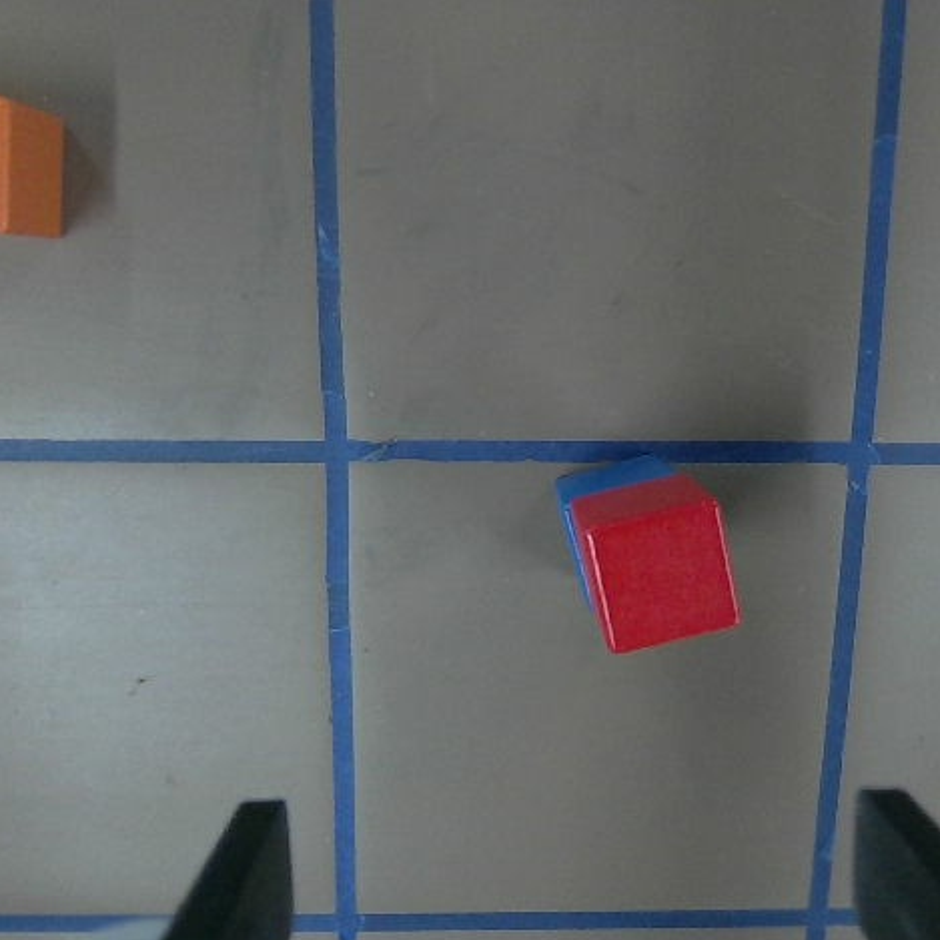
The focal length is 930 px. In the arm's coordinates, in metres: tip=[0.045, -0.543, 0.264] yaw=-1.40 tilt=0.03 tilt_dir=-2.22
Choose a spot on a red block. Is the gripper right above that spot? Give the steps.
Red block: at (656, 554)
Spot straight below the gripper: (510, 525)
Error right in the picture ≈ 0.048 m
Error up in the picture ≈ 0.007 m (as if seen from straight overhead; perspective puts the point's pixel below the landing spot)
Picture right, in the arm's axes = (cos(yaw), sin(yaw)) = (cos(-1.40), sin(-1.40)) = (0.170, -0.985)
Picture up, in the arm's axes = (-sin(yaw), cos(yaw)) = (0.985, 0.170)
Move = error right × picture right + error up × picture up = 0.048 × (0.170, -0.985) + 0.007 × (0.985, 0.170) = (0.015, -0.046) m
Target = tip + move = (0.045, -0.543) + (0.015, -0.046) = (0.060, -0.589) m
Distance to move = √(0.015² + (-0.046)²) = 0.048 m
Lined up (within 0.02 m)? 0.048 ≥ 0.02, so no
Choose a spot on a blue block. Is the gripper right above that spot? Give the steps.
Blue block: at (638, 470)
Spot straight below the gripper: (510, 525)
Error right in the picture ≈ 0.054 m
Error up in the picture ≈ 0.028 m
Picture right, in the arm's axes = (cos(yaw), sin(yaw)) = (cos(-1.40), sin(-1.40)) = (0.170, -0.985)
Picture up, in the arm's axes = (-sin(yaw), cos(yaw)) = (0.985, 0.170)
Move = error right × picture right + error up × picture up = 0.054 × (0.170, -0.985) + 0.028 × (0.985, 0.170) = (0.037, -0.048) m
Target = tip + move = (0.045, -0.543) + (0.037, -0.048) = (0.082, -0.591) m
Distance to move = √(0.037² + (-0.048)²) = 0.061 m
Lined up (within 0.02 m)? 0.061 ≥ 0.02, so no
